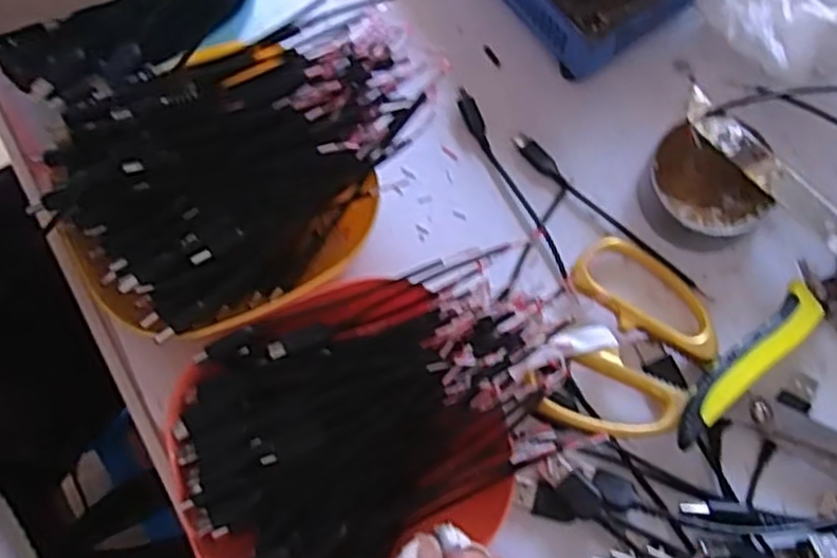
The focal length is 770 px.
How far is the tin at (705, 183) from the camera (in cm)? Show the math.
Endpoints: (655, 146), (750, 233)
Real size ≈ 6.4 cm
Size in the image = √((750 - 655)² + (233 - 146)²) = 129 px
Distance from the camera = focal length × real size / size in the image = 770 × 6.4 / 129 = 38.2 cm
